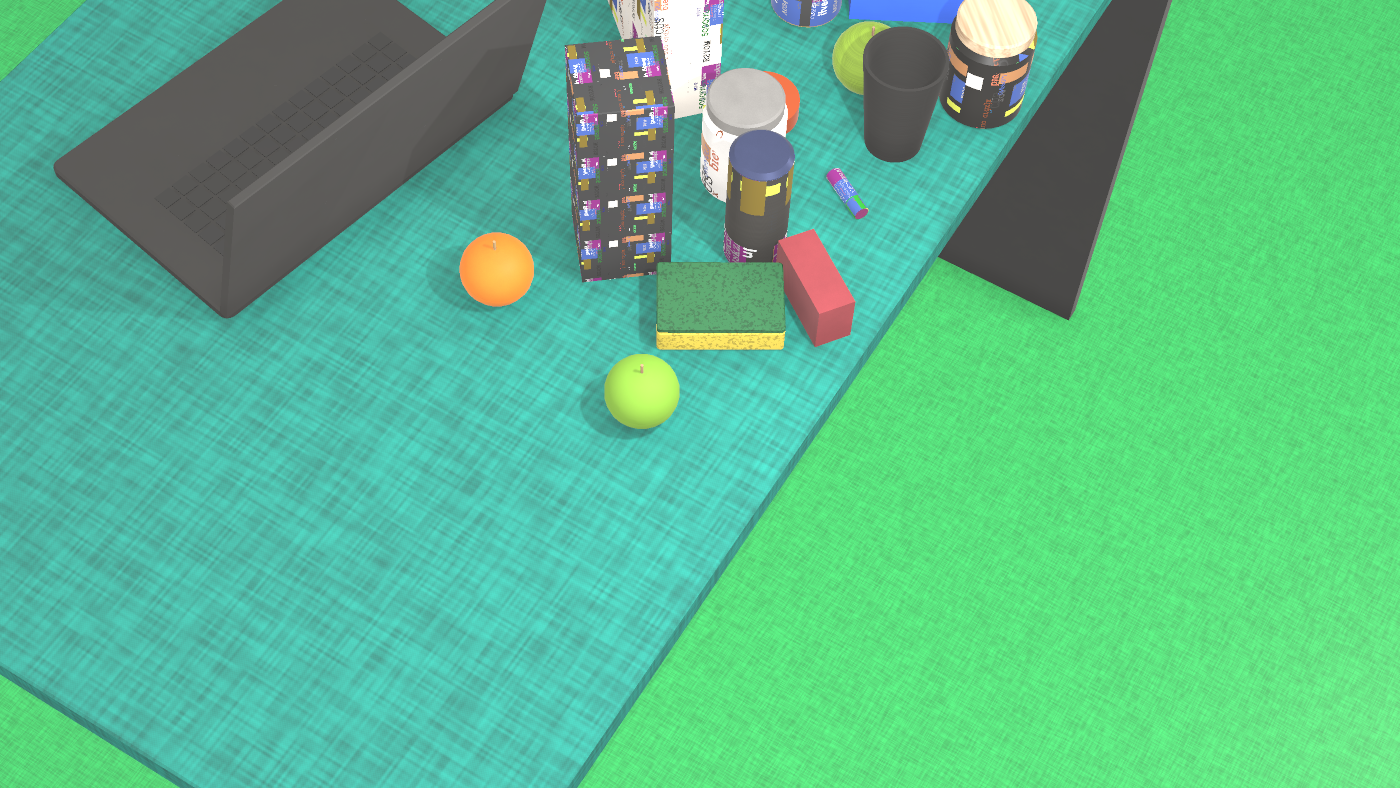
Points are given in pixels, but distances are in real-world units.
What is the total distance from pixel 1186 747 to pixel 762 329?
99.6cm

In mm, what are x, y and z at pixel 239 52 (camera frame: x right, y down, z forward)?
(-415, -308, 1859)

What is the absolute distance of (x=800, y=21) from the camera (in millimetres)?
1899

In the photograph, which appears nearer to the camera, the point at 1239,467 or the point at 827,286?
the point at 827,286

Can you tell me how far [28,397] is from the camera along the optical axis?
1.671 m

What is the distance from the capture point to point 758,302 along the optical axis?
1702 mm

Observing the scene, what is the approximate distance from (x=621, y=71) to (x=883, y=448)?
111.0 cm

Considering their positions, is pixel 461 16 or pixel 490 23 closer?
pixel 490 23

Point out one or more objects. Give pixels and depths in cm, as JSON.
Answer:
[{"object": "jar", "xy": [989, 61], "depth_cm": 177.2}, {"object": "battery", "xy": [847, 193], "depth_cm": 178.9}]

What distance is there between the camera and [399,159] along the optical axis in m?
1.736

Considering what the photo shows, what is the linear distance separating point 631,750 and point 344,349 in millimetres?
842

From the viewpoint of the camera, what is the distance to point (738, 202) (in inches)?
66.16

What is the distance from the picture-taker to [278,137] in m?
1.806

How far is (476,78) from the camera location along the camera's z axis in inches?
67.98

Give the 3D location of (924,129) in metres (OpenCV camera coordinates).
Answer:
(0.196, -0.231, 1.799)

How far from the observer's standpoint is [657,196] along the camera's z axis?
1663mm

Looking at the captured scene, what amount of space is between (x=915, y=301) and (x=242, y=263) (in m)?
1.282

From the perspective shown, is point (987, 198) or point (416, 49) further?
point (987, 198)
